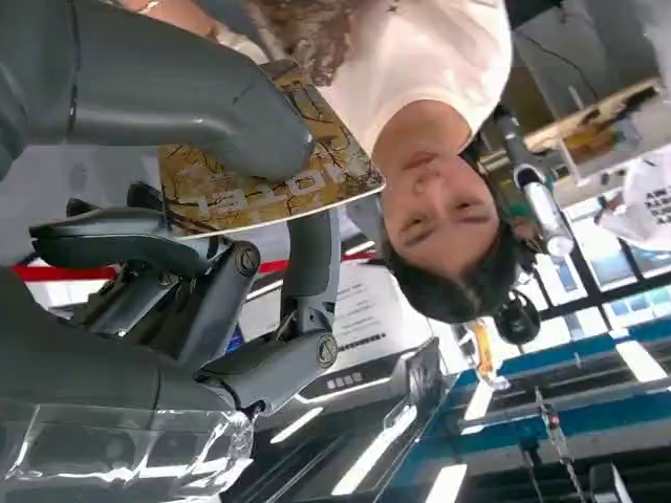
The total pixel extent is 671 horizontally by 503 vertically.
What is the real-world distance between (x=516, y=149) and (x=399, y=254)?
142.4cm

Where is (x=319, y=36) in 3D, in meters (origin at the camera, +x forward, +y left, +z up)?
(0.740, 0.027, 0.351)

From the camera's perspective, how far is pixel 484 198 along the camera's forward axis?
594 mm

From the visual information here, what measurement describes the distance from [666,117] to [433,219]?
2.274 m

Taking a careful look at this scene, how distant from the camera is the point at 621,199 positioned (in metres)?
2.585

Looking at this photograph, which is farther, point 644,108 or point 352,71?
point 644,108

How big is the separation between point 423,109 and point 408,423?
4.143m

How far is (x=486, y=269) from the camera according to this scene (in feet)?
1.917

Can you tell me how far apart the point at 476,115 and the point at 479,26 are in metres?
0.130

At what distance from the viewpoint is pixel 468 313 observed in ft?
1.993

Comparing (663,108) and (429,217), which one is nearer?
(429,217)

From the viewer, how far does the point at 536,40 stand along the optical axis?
2272 mm

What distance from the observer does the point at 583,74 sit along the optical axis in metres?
2.197

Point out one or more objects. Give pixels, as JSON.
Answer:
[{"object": "gold-brown patterned card", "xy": [260, 202]}]

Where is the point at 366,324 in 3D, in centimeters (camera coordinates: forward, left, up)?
(702.8, -46.2, -112.3)

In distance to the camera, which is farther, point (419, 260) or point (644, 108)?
point (644, 108)

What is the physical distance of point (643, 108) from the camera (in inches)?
90.27

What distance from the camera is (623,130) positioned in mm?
2387
